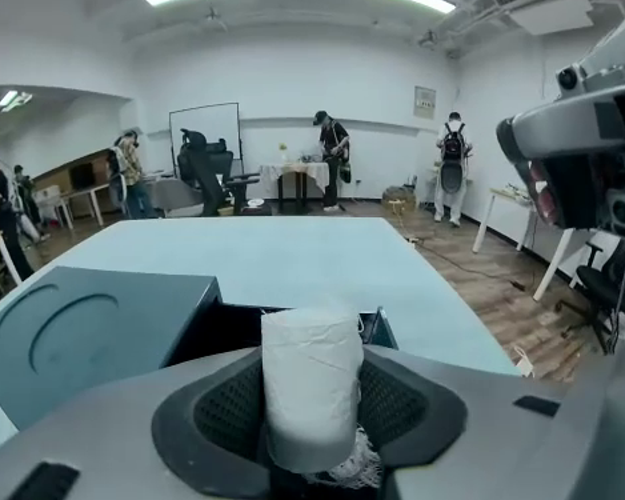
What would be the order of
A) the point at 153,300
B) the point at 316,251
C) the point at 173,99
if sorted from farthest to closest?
the point at 173,99 → the point at 316,251 → the point at 153,300

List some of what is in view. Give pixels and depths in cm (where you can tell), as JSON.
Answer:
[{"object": "dark open box", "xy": [232, 324], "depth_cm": 15.4}, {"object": "small white roll", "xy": [312, 384]}]

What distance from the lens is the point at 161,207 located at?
1516 millimetres

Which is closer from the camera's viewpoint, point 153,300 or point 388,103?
point 153,300

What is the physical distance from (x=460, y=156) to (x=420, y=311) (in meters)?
3.146

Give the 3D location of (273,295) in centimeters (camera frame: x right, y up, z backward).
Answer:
(-4.8, -5.6, -24.2)

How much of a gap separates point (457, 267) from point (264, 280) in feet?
6.719

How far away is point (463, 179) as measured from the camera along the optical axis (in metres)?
2.388

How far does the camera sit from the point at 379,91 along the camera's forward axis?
2773mm

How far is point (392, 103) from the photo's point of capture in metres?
2.874

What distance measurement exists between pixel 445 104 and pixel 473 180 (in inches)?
62.64

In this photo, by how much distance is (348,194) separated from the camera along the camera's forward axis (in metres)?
3.595

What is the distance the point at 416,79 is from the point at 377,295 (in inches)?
168.83

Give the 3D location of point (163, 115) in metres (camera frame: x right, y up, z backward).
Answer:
(-2.521, 2.285, -2.546)

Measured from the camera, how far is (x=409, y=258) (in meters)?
0.329

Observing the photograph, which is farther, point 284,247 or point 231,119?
point 231,119

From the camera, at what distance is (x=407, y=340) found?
18.0 cm

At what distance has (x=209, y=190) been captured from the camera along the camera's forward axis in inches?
54.73
